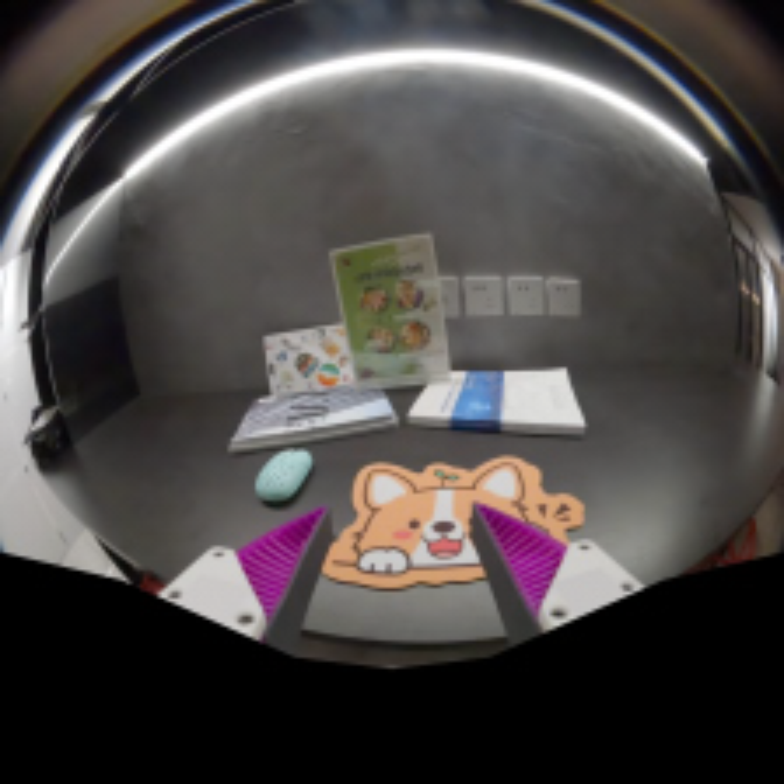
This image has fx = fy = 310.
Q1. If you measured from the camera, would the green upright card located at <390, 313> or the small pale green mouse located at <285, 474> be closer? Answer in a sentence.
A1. The small pale green mouse is closest.

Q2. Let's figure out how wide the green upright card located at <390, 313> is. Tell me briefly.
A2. About 19.6 centimetres, judging by the image.

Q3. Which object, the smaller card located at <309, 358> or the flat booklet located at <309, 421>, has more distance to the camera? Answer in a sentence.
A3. The smaller card lies farther out.

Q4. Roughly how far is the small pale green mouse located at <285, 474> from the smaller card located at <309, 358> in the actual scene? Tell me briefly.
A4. Around 38.8 centimetres.

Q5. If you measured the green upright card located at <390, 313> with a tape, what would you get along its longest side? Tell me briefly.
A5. Roughly 30.3 centimetres.

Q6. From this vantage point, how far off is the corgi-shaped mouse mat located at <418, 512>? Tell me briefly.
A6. Depth: 32.0 centimetres.

